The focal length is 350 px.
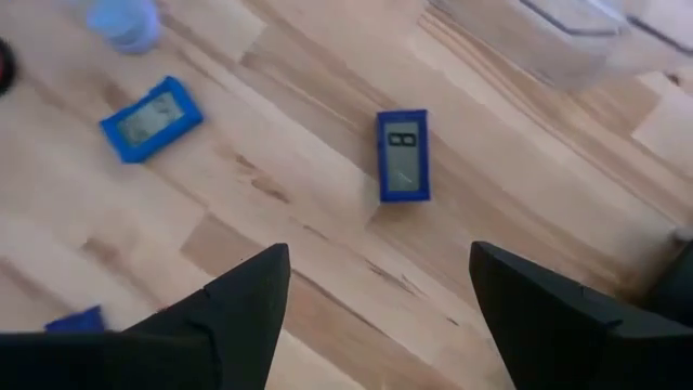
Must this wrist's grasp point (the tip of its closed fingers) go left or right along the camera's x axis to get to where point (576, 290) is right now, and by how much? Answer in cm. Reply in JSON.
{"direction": "right", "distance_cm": 3.6}

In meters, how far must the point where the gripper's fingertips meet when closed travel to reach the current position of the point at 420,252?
0.15

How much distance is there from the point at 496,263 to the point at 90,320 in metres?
0.31

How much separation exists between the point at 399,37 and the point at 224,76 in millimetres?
129

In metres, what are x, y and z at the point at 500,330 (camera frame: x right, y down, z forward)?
(0.038, 0.035, 0.089)

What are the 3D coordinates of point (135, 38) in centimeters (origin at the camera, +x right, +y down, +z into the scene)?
(-15.3, -11.0, 24.3)

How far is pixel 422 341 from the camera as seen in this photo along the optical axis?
26.2cm

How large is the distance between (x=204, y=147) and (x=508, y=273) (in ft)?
0.77

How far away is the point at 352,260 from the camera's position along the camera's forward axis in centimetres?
26.0

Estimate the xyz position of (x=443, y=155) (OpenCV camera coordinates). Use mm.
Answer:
(65, -28, 252)

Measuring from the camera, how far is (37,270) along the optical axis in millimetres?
270

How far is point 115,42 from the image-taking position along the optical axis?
0.792 feet

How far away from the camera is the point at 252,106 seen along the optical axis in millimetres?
255

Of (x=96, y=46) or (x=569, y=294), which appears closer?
(x=569, y=294)

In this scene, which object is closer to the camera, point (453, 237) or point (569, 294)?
point (569, 294)

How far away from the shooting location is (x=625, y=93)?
0.800ft

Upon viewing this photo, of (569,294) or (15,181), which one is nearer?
(569,294)

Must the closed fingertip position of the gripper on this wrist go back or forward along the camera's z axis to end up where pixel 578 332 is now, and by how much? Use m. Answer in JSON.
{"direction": "back", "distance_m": 0.046}

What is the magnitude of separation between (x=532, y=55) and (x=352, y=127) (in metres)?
0.14

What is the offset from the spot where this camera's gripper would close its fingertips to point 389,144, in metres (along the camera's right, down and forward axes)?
(0.014, -0.053, 0.133)

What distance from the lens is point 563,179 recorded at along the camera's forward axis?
25.0 cm

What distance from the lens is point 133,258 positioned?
266mm

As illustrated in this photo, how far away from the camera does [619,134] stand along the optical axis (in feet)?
0.81

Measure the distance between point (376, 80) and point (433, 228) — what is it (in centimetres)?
11.4

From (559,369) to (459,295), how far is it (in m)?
0.20
